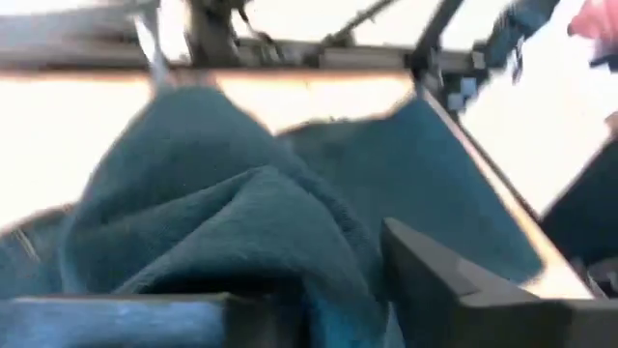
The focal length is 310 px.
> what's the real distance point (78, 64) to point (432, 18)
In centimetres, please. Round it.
50cm.
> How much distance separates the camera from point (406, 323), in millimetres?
83mm.
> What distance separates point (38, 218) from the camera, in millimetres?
241mm.
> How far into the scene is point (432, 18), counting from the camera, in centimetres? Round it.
51cm.
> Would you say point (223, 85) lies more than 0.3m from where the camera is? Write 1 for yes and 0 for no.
1
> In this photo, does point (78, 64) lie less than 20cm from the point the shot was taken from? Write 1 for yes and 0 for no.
0
